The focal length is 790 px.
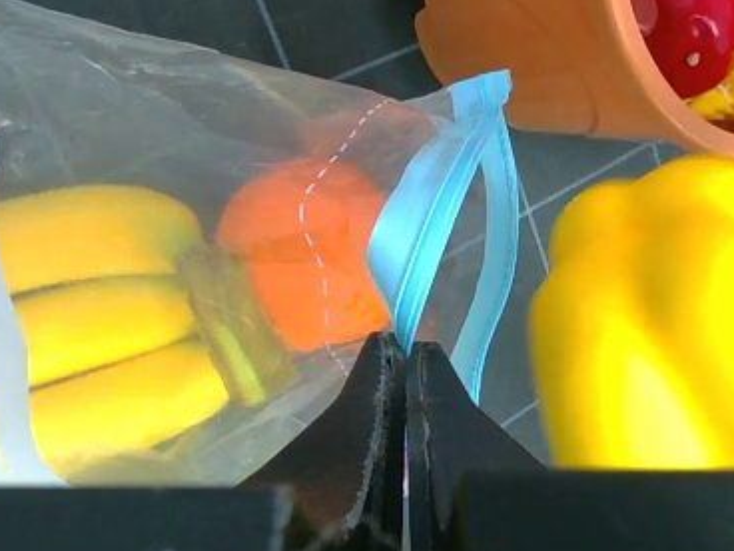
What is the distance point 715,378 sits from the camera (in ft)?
0.404

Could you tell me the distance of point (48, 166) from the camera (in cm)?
32.5

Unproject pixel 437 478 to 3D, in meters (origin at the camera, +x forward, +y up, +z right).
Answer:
(0.083, -0.021, 0.008)

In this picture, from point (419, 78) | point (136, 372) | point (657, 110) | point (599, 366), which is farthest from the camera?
point (419, 78)

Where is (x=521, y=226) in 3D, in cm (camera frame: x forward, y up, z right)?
(44.2, 2.8, 8.8)

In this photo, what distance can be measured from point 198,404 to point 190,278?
4.7 cm

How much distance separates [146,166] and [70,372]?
0.100m

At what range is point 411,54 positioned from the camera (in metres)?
0.399

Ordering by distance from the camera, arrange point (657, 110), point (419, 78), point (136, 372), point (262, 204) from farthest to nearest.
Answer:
point (419, 78) > point (262, 204) > point (136, 372) > point (657, 110)

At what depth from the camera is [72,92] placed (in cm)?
33.6

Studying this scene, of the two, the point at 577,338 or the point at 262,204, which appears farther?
the point at 262,204

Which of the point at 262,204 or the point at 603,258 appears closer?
the point at 603,258

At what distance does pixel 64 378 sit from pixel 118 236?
5.4 centimetres

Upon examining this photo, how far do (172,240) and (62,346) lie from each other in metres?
0.054

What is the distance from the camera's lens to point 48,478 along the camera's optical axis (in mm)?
263

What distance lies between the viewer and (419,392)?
114 millimetres

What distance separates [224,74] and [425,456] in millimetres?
300

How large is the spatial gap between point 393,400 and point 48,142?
0.263 metres

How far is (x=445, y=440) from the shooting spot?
0.307ft

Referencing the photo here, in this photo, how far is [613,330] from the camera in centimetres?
13.1

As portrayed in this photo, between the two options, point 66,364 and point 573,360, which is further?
point 66,364

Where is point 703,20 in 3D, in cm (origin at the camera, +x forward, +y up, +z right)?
(35.5, 12.0, 15.9)

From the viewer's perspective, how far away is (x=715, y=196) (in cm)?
13.5
